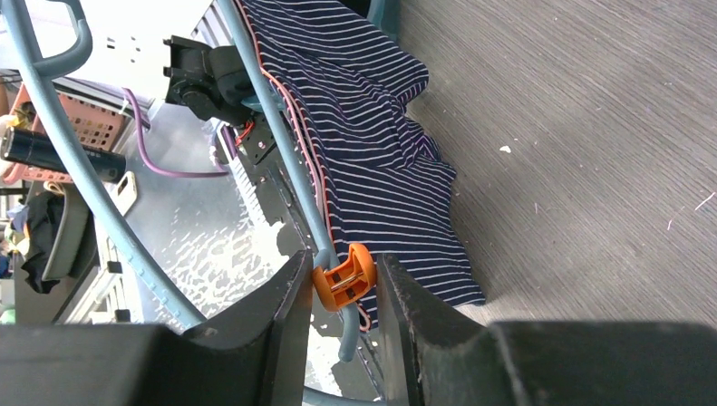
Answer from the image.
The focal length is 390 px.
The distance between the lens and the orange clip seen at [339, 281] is 0.145 metres.
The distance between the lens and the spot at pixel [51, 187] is 0.985 metres.
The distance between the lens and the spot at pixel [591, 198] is 0.332 metres.
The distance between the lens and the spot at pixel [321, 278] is 0.138 metres.
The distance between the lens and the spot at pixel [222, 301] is 0.588 metres.
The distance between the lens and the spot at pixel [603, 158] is 0.332 metres.
